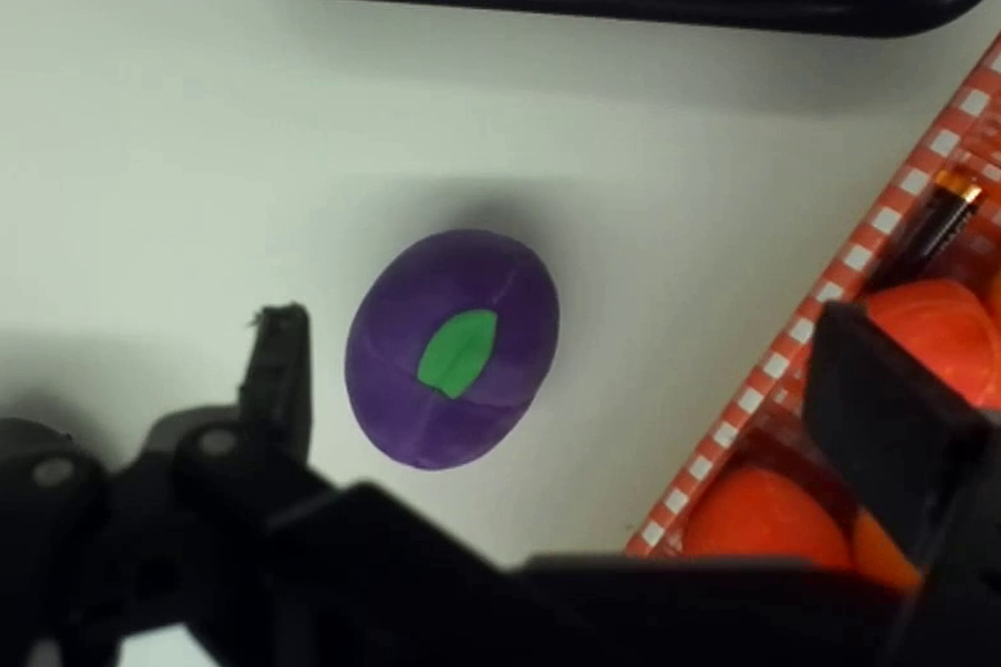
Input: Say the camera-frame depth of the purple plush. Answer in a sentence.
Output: Relative to the camera, the purple plush sits at a depth of 29 centimeters.
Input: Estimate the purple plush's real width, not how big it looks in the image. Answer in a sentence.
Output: The breadth of the purple plush is about 6 centimeters.
